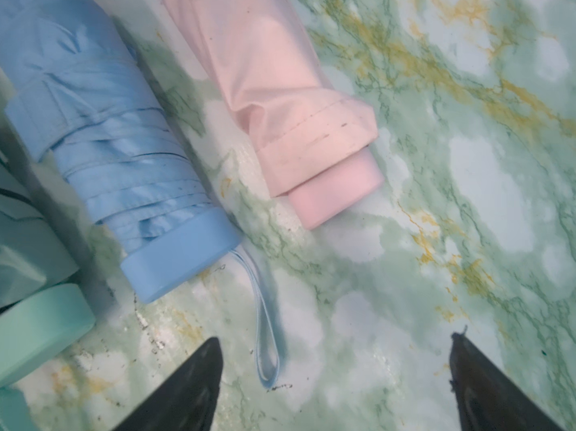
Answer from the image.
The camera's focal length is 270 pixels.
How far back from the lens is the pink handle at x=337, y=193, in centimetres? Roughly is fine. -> Roughly 15 cm
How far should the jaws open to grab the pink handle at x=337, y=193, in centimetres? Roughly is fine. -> Roughly 2 cm
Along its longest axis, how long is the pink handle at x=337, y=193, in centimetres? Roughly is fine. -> Roughly 5 cm
